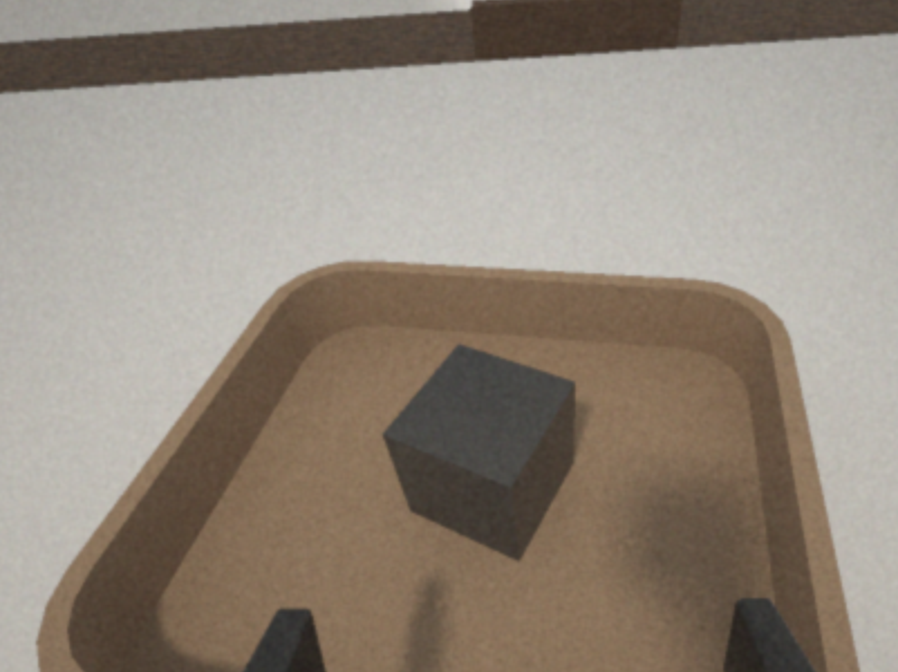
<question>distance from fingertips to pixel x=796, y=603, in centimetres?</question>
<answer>8.9 centimetres from the fingertips.</answer>
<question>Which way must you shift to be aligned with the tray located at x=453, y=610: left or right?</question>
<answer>Hmm, left.</answer>
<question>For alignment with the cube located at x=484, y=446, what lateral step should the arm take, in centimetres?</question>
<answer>Looks like 1.0 centimetres to the left.</answer>
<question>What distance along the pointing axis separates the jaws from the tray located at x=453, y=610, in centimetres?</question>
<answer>5.4 centimetres.</answer>
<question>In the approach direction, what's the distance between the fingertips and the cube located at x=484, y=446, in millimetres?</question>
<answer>Roughly 65 millimetres.</answer>
